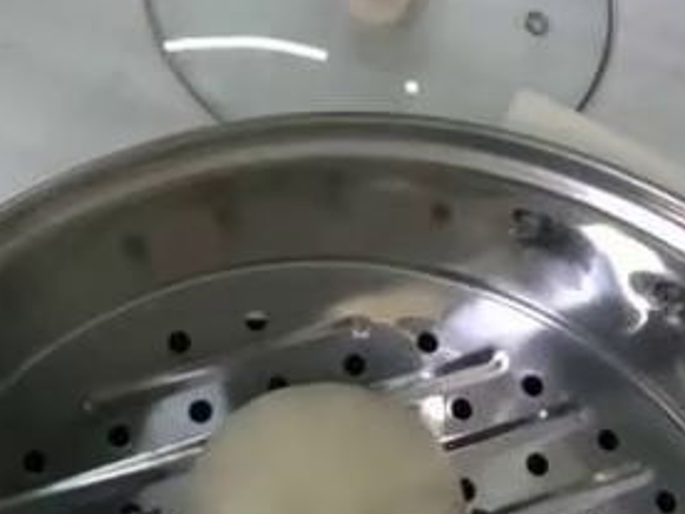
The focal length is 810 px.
Looking through the camera, the surface at (172, 142) is about 188 mm away.
Looking through the camera, the surface at (311, 311) is about 256 mm away.
Looking through the camera, the surface at (45, 257) is about 189 mm away.
Looking through the camera, the surface at (363, 378) is about 250 mm away.
Looking through the camera, the surface at (95, 125) is about 436 mm away.
